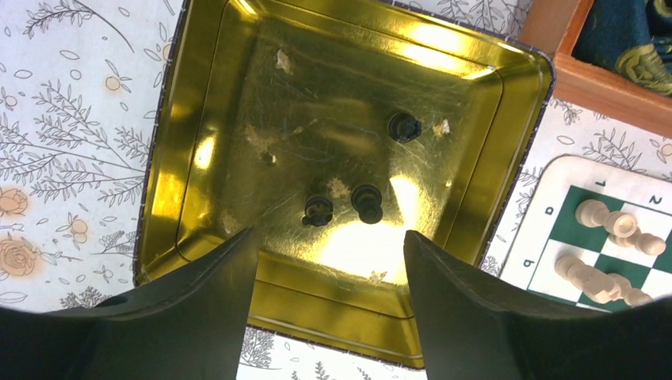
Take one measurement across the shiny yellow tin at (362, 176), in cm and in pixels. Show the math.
Physical size ≈ 16.8 cm
Endpoints: (160, 115), (496, 217)
Apparent size = √((496 - 160)² + (217 - 115)²) = 351 px
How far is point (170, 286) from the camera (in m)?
0.08
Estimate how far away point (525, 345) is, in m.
0.06
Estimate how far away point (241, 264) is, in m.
0.12
